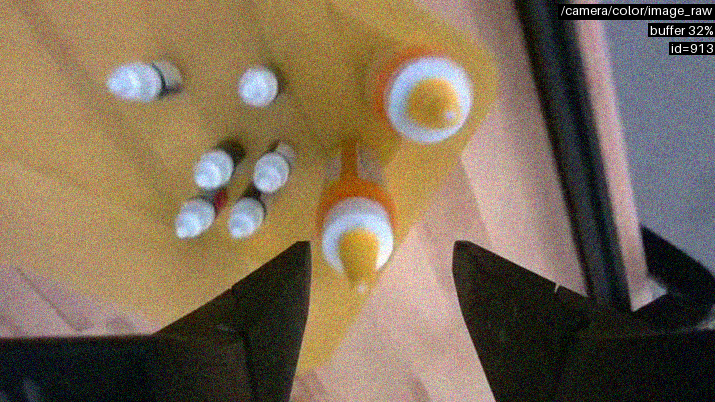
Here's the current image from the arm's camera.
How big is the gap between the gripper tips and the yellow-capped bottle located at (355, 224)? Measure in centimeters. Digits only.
2.9
